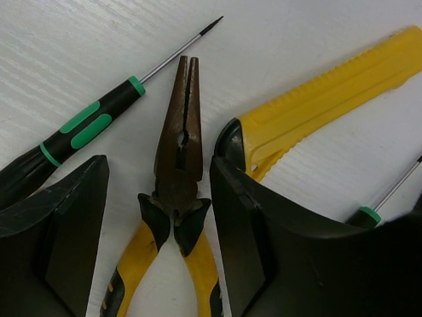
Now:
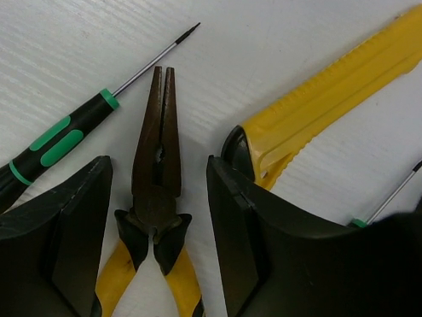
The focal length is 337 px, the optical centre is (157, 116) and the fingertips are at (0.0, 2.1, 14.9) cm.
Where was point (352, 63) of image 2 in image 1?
[347, 72]
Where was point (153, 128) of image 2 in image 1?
[178, 115]
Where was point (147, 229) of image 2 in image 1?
[169, 212]
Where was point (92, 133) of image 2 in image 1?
[120, 118]
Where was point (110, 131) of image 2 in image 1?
[137, 116]
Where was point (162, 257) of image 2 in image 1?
[183, 239]
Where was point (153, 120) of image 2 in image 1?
[178, 107]
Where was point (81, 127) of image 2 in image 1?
[110, 112]
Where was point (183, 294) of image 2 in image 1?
[202, 275]
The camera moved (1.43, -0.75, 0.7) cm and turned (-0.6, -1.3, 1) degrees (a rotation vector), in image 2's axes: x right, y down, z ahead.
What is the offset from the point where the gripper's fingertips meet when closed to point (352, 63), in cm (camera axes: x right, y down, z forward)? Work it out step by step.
Match in image 1: (347, 72)
Lens distortion: small
Corrected for the turn = (347, 72) rotated by (0.6, 1.3, -1) degrees = (357, 64)
Parallax in x = 357 - 352 = 5 px, too small to triangulate
Depth by eye: about 15.1 cm
Right of the camera: about 8.9 cm
Down from the camera: about -2.4 cm
From the fingertips = (right, down, depth) - fingertips = (8.9, -2.4, 15.1) - (0.0, 2.1, 14.9) = (8.9, -4.5, 0.2) cm
If I closed now, would that point be between the fingertips? no
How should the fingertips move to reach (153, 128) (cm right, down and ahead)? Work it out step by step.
Match in image 1: (178, 115)
Lens distortion: small
Corrected for the turn = (178, 115) rotated by (0.6, 1.3, -1) degrees = (186, 111)
Parallax in x = 186 - 153 = 33 px
Pixels from centre = 186 - 157 = 29 px
Depth = (focal length * move right - pixels from centre * move ahead) / parallax = (337 * 1.43 - 29 * 0.7) / 33 = (481.91 - 20.3) / 33 = 461.61 / 33 = 14.0 cm
Right of the camera = (x - centre x) * depth / focal length = (153 - 157) * 14.0 / 337 = -0.2 cm
Down from the camera = (y - centre y) * depth / focal length = (128 - 116) * 14.0 / 337 = 0.5 cm
From the fingertips = (right, down, depth) - fingertips = (-0.2, 0.5, 14.0) - (0.0, 2.1, 14.9) = (-0.2, -1.6, -0.9) cm
If I closed now, would that point be between the fingertips? maybe
